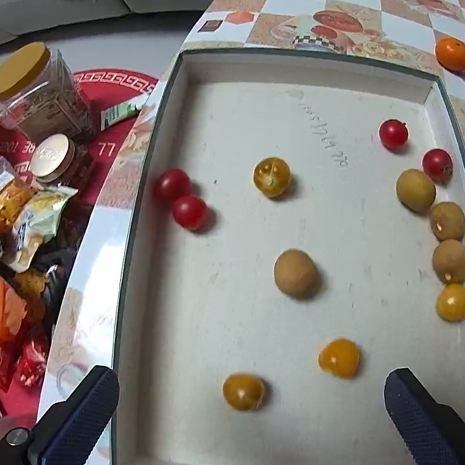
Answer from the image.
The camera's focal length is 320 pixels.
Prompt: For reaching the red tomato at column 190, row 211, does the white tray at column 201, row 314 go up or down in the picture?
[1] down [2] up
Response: [2]

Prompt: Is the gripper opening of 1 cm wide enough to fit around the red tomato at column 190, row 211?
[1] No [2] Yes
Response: [1]

